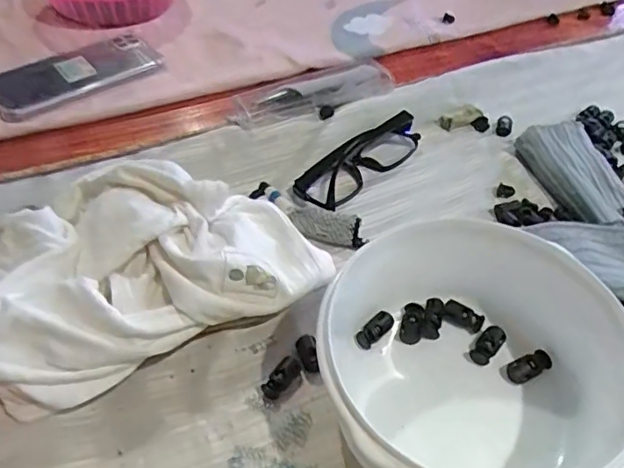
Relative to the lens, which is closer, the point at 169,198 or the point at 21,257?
the point at 21,257

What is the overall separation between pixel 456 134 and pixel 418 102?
50 mm

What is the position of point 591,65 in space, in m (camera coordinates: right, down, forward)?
(0.313, -0.188, 0.607)

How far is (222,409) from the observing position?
33.1 centimetres

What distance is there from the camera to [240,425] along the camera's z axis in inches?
12.75

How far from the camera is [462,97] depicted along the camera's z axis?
54.3 centimetres

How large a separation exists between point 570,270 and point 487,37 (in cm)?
43.4

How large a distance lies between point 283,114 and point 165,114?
0.416 ft

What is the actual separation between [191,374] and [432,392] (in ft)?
0.495

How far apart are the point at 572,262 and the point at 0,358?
1.074ft

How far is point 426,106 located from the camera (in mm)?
528

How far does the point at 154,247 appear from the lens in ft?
1.175

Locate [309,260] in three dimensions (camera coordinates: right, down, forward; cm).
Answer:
(-0.2, 1.8, 37.7)

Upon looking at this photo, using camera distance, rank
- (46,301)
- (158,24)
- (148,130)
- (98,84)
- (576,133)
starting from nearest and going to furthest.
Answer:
(46,301)
(576,133)
(148,130)
(98,84)
(158,24)

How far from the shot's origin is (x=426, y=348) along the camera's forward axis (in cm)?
35.4

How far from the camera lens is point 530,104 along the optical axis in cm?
55.2

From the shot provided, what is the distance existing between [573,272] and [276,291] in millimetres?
179

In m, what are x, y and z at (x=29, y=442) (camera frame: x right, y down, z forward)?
(-0.159, 0.117, 0.310)

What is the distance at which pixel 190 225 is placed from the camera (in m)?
0.364

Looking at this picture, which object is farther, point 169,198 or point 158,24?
point 158,24

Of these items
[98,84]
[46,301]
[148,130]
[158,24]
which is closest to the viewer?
[46,301]

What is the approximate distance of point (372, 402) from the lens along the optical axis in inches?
13.04
